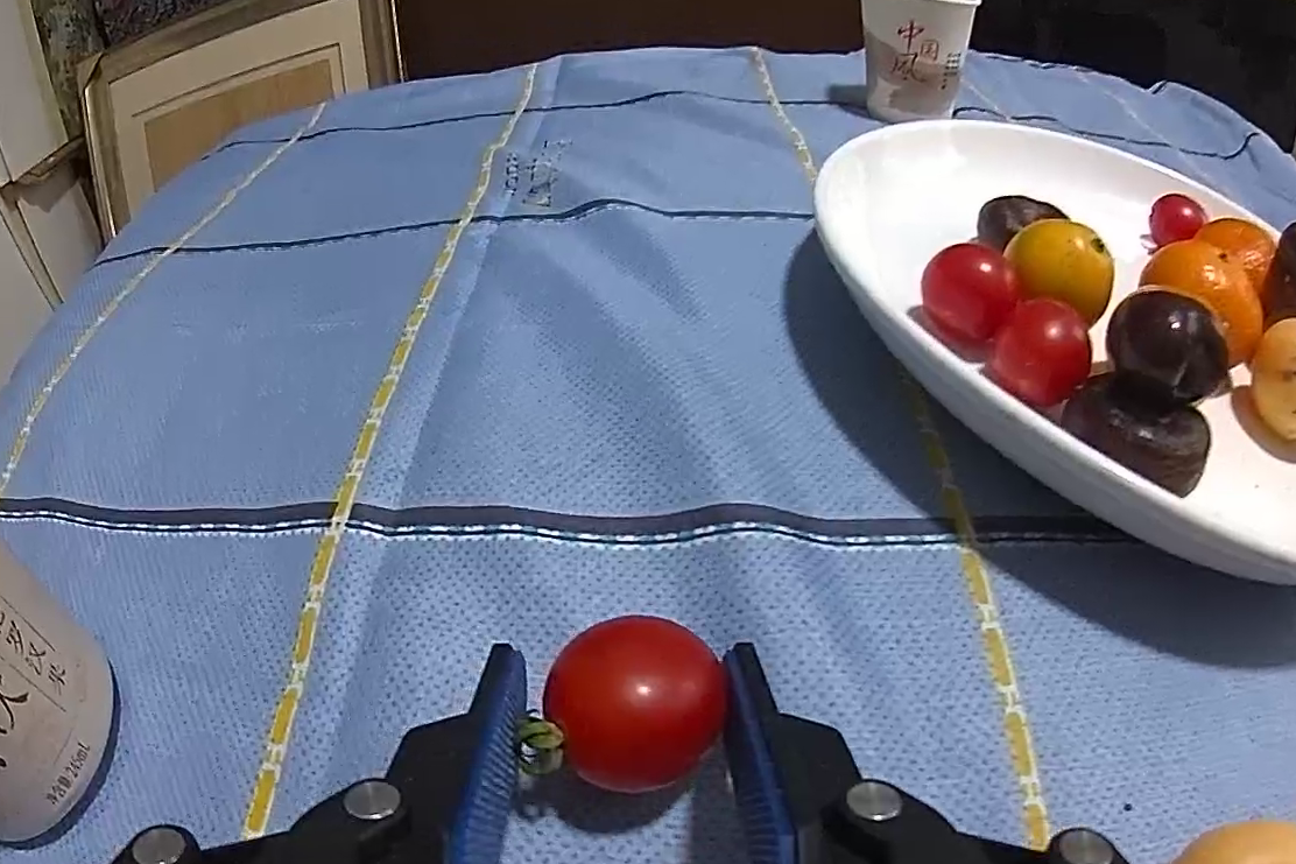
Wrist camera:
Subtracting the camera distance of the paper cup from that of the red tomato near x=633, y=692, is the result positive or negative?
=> negative
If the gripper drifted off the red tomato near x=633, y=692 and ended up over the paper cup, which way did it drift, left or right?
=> right
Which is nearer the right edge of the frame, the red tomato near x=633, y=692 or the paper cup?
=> the paper cup
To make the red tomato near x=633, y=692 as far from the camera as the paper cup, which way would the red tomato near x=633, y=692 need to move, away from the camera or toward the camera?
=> away from the camera
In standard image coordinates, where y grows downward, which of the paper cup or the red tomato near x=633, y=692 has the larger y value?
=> the red tomato
